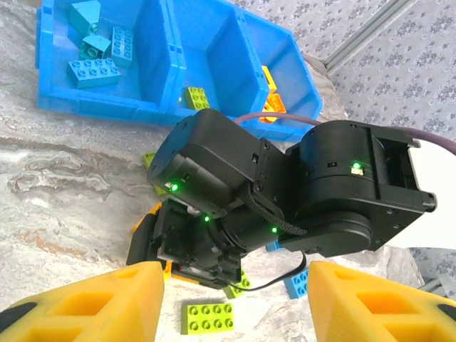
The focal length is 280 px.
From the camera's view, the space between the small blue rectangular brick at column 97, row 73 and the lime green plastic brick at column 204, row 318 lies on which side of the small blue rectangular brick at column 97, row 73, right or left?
right

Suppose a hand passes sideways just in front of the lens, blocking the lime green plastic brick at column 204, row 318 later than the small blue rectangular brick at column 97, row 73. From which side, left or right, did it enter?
left

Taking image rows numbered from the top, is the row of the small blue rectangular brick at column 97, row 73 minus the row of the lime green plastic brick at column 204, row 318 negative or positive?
negative

